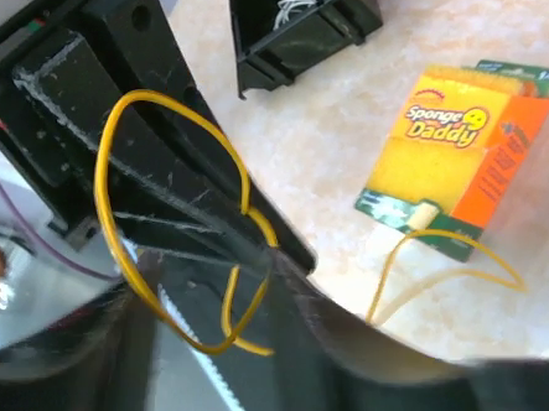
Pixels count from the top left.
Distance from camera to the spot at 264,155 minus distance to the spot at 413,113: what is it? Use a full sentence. The depth offset of the spot at 264,155 relative to the spot at 413,113 is 18.0 cm.
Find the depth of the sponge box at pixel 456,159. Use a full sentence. The z-distance from the camera to the sponge box at pixel 456,159 is 34.2 cm.
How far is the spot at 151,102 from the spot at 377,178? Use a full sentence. The Euclidean distance from the spot at 151,102 to the spot at 377,178 measures 24.9 cm.
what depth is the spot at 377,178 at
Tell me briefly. The spot at 377,178 sits 37.5 cm from the camera.
